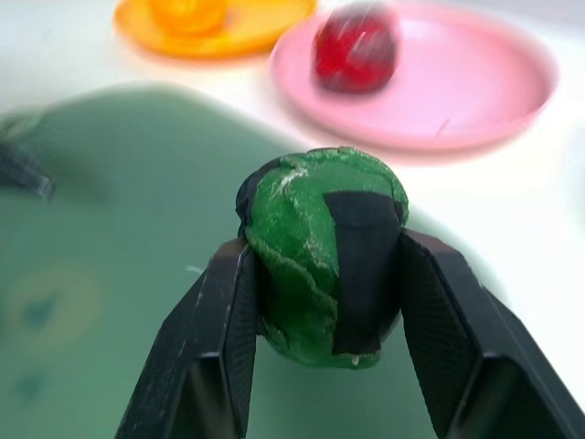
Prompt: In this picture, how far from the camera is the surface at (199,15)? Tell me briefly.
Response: 13.0 inches, roughly.

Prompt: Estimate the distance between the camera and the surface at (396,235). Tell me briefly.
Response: The camera is 3.3 inches from the surface at (396,235).

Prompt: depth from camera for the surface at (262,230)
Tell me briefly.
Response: Around 3.1 inches.

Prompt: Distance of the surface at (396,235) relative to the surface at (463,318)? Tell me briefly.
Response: Roughly 1.1 inches in a straight line.

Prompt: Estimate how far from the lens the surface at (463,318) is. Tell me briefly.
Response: Somewhere near 2.4 inches.

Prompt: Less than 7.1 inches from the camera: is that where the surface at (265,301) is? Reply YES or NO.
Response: YES

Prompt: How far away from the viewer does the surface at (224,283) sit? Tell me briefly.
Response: It's 2.6 inches away.

